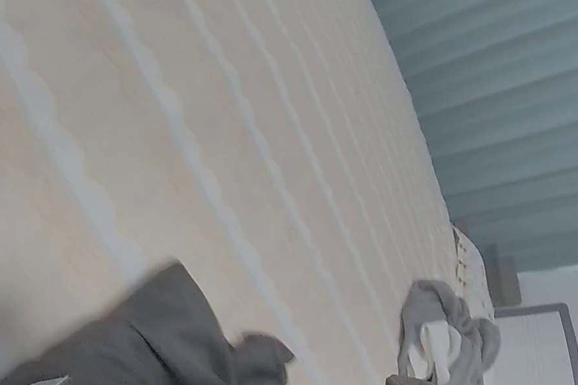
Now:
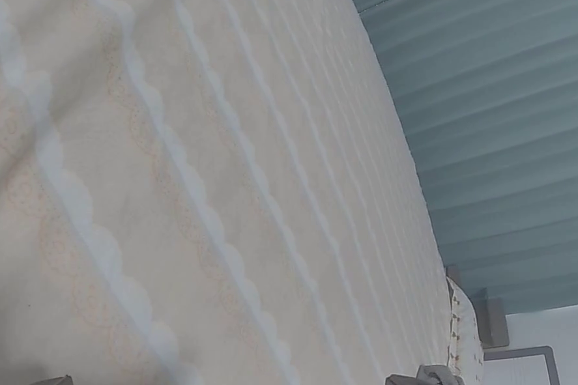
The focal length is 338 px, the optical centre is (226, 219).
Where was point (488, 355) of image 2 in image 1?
[499, 311]
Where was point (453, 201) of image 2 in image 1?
[457, 147]
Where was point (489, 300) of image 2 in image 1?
[500, 258]
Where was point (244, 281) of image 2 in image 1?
[116, 2]
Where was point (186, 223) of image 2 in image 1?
out of view
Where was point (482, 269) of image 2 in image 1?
[491, 222]
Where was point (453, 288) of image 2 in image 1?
[459, 236]
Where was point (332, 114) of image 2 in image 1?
out of view
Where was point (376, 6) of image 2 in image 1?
out of view
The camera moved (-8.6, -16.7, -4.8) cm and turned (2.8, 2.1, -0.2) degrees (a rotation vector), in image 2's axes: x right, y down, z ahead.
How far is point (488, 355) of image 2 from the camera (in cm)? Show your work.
Same point in image 1: (499, 311)
Lens distortion: too large to triangulate
Depth ≈ 129.0 cm
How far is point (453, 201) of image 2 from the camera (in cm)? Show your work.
Same point in image 1: (457, 147)
Lens distortion: too large to triangulate
Depth ≈ 142.9 cm
